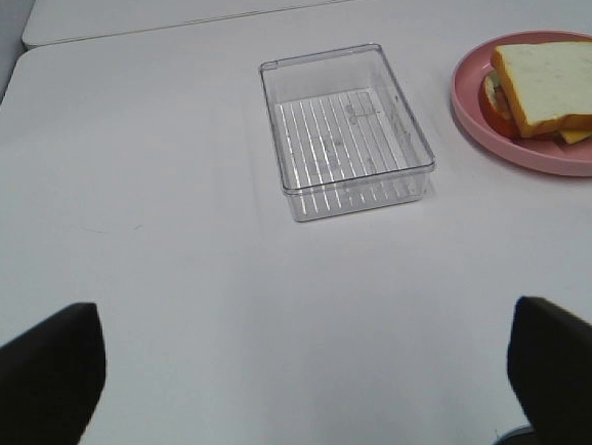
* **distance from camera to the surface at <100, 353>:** 4.8 in.
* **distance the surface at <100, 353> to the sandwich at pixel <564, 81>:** 20.0 in.
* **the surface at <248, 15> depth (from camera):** 27.2 in.
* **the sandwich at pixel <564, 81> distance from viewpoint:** 19.2 in.
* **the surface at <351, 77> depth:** 22.0 in.
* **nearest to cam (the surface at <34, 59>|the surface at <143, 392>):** The surface at <143, 392>.
